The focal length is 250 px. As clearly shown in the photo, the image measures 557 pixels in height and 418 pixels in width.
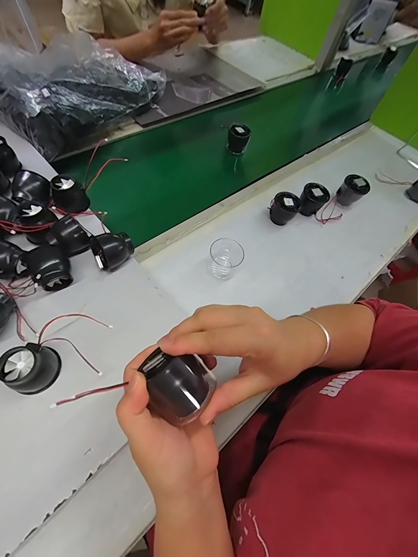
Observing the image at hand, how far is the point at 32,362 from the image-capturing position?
0.288 metres

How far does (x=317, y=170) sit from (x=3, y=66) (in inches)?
29.27

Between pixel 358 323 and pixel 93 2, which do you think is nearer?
pixel 358 323

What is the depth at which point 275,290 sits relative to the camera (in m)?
0.456

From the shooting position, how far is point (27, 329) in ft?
1.115

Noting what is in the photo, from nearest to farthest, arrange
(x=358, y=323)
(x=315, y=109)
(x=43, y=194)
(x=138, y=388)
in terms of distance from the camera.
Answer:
(x=138, y=388), (x=358, y=323), (x=43, y=194), (x=315, y=109)

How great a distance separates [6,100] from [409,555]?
0.820 m

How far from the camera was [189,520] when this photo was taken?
188 millimetres

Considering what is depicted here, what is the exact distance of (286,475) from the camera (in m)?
0.231

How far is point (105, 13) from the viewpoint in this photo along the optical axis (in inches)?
29.70

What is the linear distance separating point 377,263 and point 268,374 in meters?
0.441

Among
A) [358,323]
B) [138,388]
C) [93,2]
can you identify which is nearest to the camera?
[138,388]

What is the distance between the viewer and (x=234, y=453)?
1.101ft

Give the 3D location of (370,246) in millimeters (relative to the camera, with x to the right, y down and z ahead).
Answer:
(357, -71, 543)

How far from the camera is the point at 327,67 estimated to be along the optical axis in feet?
3.092

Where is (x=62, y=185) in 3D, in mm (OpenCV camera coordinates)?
(-251, -159, 423)

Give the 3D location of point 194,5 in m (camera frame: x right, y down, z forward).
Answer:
(-0.040, -0.737, 0.664)

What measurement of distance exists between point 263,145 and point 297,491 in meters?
1.242

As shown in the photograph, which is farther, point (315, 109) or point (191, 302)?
point (315, 109)

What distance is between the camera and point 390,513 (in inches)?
6.89

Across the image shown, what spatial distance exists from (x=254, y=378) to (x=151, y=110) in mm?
743

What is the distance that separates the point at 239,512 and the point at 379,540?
127mm

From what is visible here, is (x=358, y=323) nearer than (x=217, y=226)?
Yes
